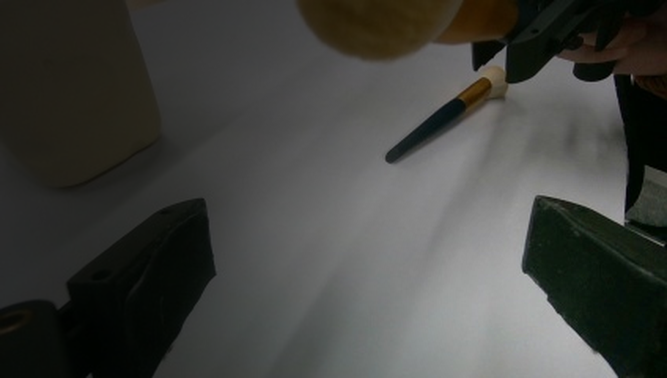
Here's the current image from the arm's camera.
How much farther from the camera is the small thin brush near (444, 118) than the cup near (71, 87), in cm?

Something like 11.6 cm.

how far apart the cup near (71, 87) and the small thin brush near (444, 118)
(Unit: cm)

Around 25.4 cm.

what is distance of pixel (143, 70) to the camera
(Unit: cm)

The depth is 20.4 cm.

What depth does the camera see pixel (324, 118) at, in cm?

Looks like 28.5 cm.

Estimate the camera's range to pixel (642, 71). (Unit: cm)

22.2 cm, roughly.

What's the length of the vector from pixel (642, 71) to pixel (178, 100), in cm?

It's about 33.3 cm.

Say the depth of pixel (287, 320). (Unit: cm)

The depth is 17.4 cm.

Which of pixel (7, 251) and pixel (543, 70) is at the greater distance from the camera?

Pixel (543, 70), I'd say.

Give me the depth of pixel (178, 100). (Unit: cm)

Somewhere near 27.7 cm.

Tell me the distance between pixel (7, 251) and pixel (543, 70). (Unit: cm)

I'd say 49.9 cm.

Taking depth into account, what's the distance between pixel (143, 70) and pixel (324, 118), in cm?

Somewhere around 13.5 cm.

